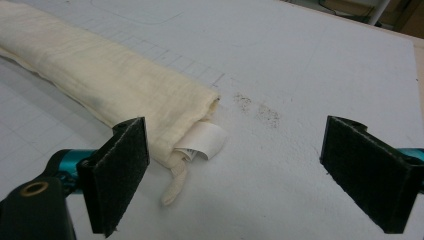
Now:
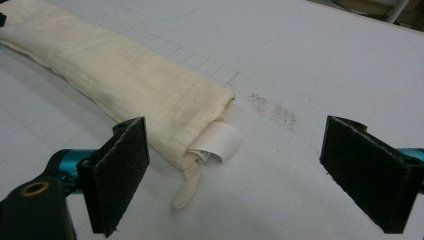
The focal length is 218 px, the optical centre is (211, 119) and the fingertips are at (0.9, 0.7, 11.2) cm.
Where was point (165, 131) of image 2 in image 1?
[153, 131]
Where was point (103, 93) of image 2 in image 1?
[92, 97]
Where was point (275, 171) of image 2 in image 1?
[259, 166]
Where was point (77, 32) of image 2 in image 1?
[65, 37]
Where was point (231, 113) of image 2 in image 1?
[216, 113]
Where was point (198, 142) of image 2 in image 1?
[184, 141]
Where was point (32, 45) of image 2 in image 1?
[20, 49]
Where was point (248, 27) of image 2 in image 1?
[233, 30]
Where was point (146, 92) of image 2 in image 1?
[134, 95]
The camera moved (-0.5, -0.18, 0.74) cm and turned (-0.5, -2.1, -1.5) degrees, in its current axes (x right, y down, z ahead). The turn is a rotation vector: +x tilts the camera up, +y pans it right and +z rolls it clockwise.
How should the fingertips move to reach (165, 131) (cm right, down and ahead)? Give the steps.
Same point in image 1: (153, 131)
Lens distortion: small
With the camera's turn undone = (153, 131) rotated by (0.5, 2.1, 1.5) degrees = (161, 128)
Disparity in x = 161 - 165 = -4 px, too small to triangulate
Depth by eye ≈ 15.2 cm
Right of the camera = (x - centre x) × depth / focal length = (165 - 211) × 15.2 / 218 = -3.2 cm
Down from the camera = (y - centre y) × depth / focal length = (131 - 119) × 15.2 / 218 = 0.8 cm
From the fingertips = (right, down, depth) - fingertips = (-3.2, 0.8, 15.2) - (0.9, 0.7, 11.2) = (-4.1, 0.1, 4.0) cm
Between the fingers? no
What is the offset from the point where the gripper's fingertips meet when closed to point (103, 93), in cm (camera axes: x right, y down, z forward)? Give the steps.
Same point in image 1: (92, 97)
Lens distortion: small
With the camera's turn undone = (92, 97) rotated by (0.5, 2.1, 1.5) degrees = (103, 93)
Disparity in x = 103 - 103 = 0 px, too small to triangulate
Depth by eye ≈ 17.3 cm
Right of the camera = (x - centre x) × depth / focal length = (103 - 211) × 17.3 / 218 = -8.6 cm
Down from the camera = (y - centre y) × depth / focal length = (93 - 119) × 17.3 / 218 = -2.1 cm
From the fingertips = (right, down, depth) - fingertips = (-8.6, -2.1, 17.3) - (0.9, 0.7, 11.2) = (-9.5, -2.8, 6.1) cm
Between the fingers? no
